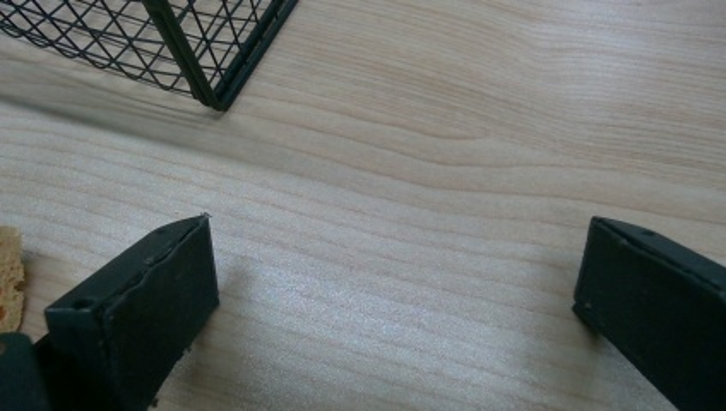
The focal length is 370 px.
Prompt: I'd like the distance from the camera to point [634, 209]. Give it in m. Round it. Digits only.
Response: 0.11

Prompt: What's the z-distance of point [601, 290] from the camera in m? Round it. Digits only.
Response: 0.08

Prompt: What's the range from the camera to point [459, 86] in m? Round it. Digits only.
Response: 0.13

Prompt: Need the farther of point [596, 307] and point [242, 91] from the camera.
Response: point [242, 91]

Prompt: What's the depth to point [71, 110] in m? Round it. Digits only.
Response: 0.12

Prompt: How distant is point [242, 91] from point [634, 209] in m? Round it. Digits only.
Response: 0.13

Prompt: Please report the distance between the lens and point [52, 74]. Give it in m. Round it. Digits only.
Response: 0.13

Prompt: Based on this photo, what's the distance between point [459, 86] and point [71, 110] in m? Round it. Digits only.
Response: 0.13

